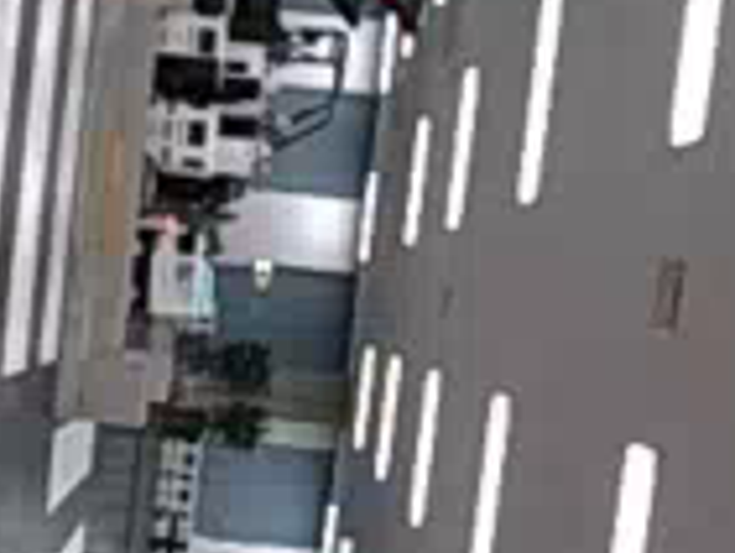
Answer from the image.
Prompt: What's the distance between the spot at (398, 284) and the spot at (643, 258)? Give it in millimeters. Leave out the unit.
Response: 5208

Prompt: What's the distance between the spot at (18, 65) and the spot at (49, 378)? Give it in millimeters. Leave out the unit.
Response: 2296

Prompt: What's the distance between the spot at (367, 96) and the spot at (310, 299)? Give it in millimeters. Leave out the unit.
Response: 2007

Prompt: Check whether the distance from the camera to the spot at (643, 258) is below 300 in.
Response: Yes

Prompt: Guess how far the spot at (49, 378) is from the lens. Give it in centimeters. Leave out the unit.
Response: 644.7

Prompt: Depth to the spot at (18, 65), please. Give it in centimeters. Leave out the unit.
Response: 475.7

